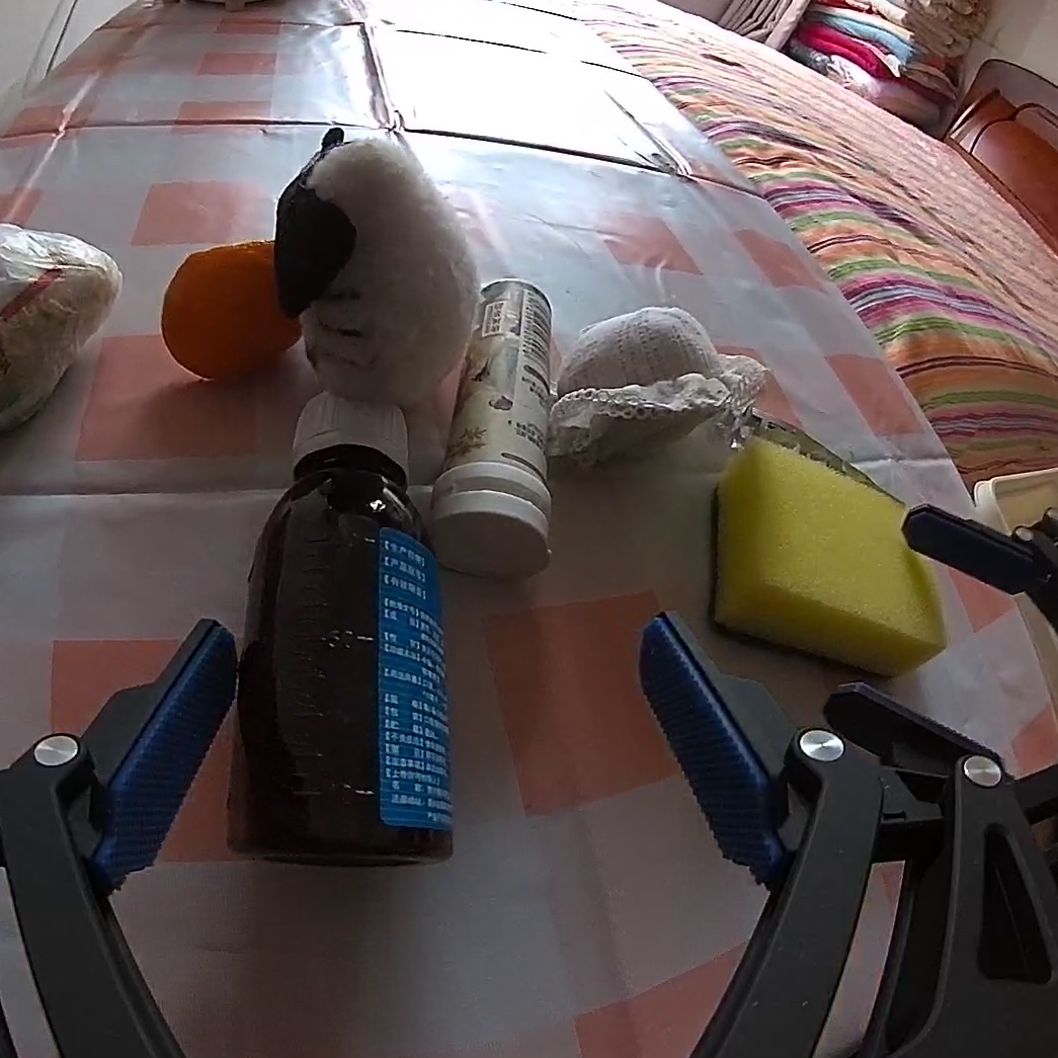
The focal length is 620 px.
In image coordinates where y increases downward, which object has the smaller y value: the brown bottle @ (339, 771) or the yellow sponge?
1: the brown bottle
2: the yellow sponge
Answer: 2
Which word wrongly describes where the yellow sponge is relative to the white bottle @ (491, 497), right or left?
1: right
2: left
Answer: 2
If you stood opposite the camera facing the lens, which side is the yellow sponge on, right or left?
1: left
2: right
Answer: 1
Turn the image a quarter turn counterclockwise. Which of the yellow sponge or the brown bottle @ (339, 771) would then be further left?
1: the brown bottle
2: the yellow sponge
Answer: 2
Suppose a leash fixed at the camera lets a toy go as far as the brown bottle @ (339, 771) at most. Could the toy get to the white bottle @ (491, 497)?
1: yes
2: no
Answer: 2
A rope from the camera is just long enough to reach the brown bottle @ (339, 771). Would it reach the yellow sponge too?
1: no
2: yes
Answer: 1
